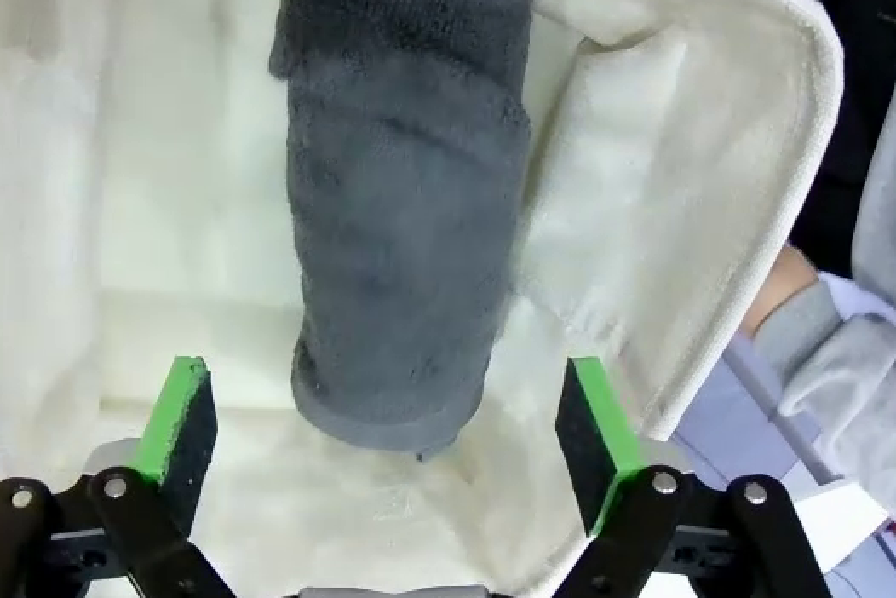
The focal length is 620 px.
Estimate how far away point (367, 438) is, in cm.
23.5
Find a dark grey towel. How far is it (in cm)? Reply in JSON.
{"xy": [404, 21], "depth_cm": 15.5}
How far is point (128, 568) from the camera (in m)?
0.073
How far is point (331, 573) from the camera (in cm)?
25.0
